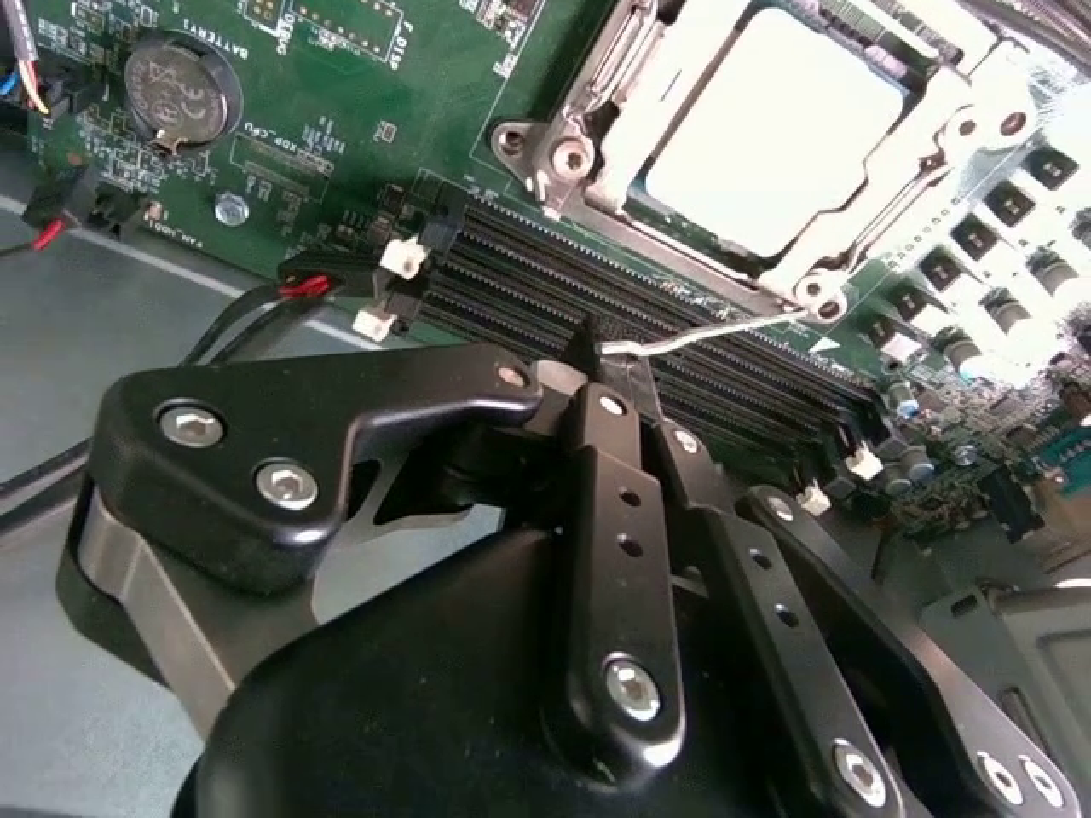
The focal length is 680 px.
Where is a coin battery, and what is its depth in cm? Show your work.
Pixel: (179, 87)
Endpoints: (125, 91), (242, 91)
Size in the image = 242 - 125 = 117 px
Physical size ~ 2.3 cm
Depth = focal length * physical size / size in the image = 680 * 2.3 / 117 = 13.4 cm
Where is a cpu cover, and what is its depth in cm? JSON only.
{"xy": [623, 103], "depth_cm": 13.6}
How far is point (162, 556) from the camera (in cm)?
6.9
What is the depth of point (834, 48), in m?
0.128
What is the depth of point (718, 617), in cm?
8.7
